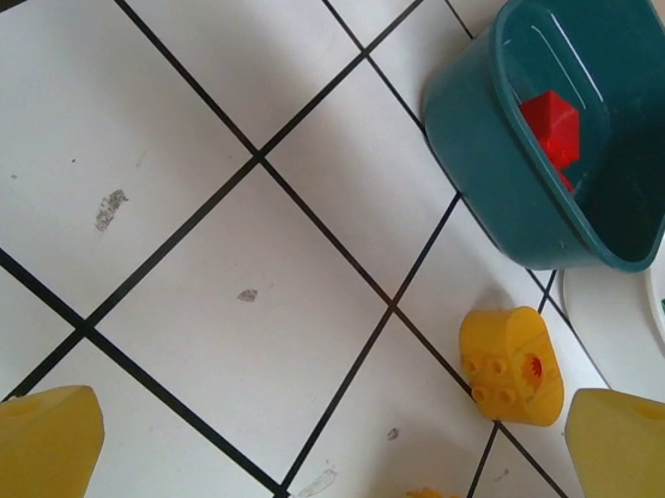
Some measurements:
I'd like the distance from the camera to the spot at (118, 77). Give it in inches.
About 7.1 in.
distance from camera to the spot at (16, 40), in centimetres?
The depth is 16.3 cm.
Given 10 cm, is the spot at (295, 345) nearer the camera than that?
no
